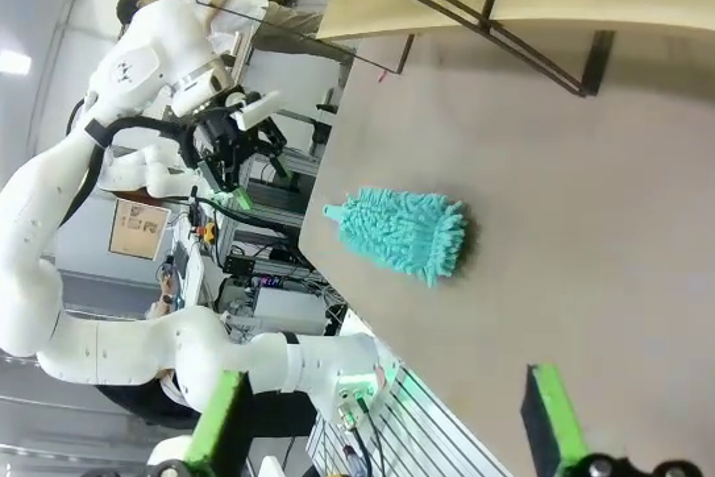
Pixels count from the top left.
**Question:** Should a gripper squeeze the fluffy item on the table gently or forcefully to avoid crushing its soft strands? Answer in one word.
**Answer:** Gently

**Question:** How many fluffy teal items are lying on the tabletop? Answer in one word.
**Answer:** One

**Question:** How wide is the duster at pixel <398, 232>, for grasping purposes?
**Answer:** I'd say 0.116 m.

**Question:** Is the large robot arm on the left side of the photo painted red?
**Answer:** No, it's white.

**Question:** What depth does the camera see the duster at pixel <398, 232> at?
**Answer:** Depth: 0.624 m.

